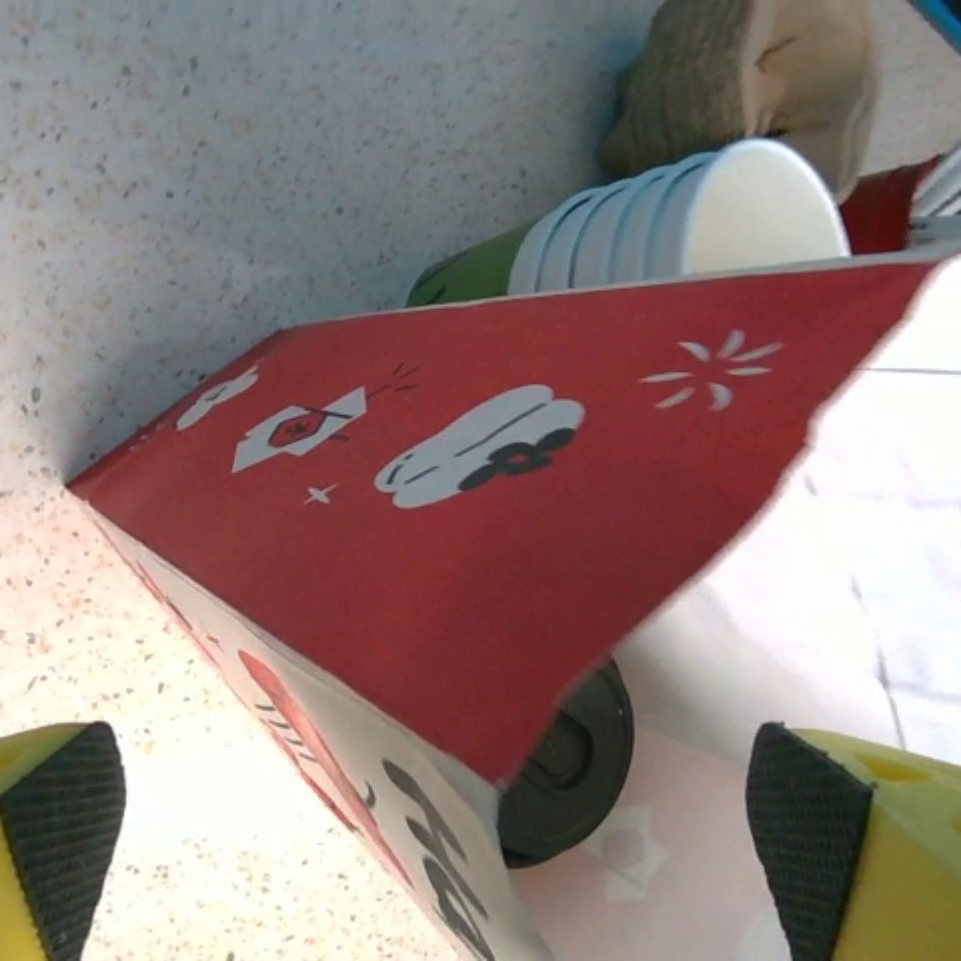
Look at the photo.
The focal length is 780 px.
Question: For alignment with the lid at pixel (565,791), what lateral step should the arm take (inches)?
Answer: right: 1.8

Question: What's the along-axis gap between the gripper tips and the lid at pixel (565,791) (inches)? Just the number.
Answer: 4.8

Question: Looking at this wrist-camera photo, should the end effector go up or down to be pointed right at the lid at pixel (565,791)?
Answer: down

